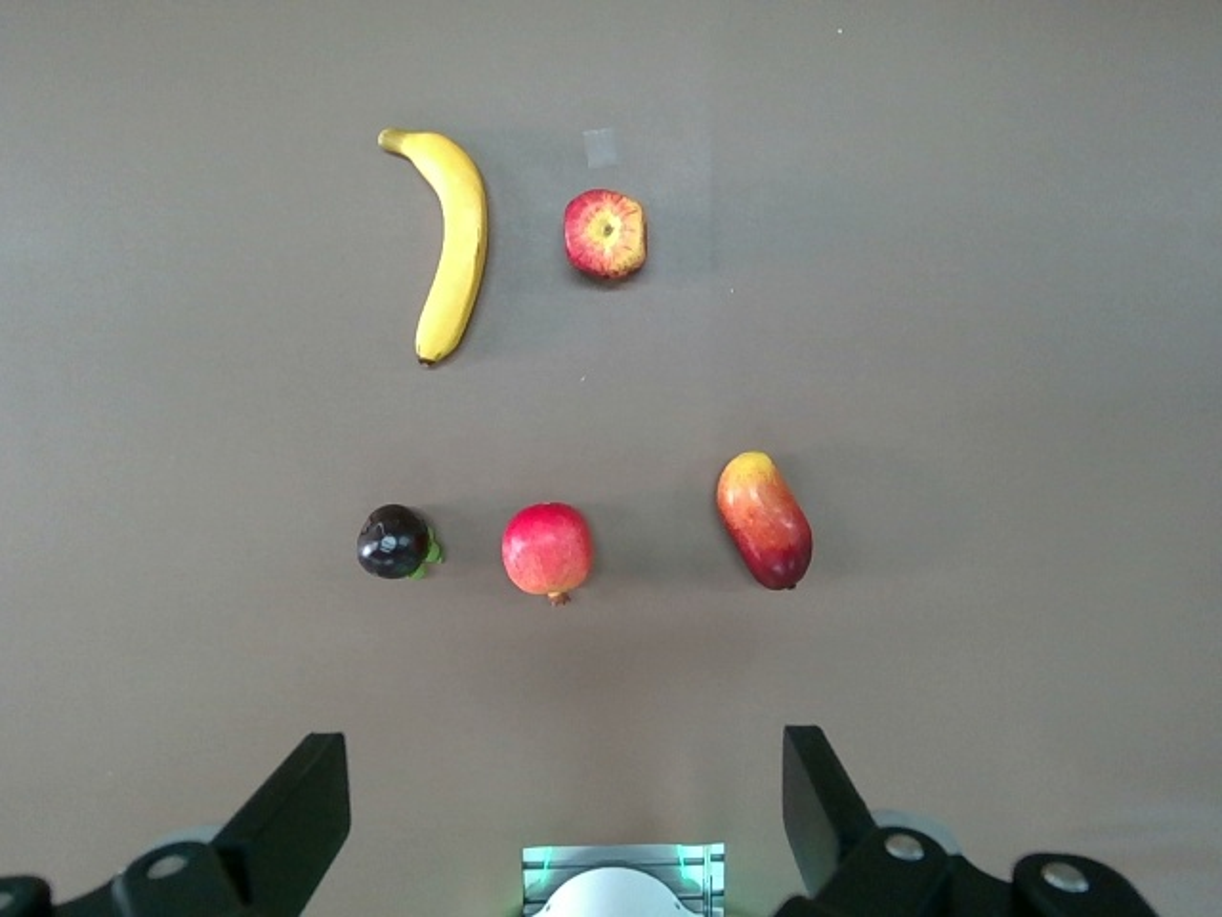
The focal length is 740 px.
Operator: How wide should I open the fingers to get around the apple at [604, 220]?
A: 3.0 cm
B: 28.4 cm
C: 13.4 cm
D: 6.4 cm
Robot: D
Operator: what is distance between the apple at [604, 220] and the banana at [434, 153]
A: 6.9 cm
B: 15.1 cm
Robot: B
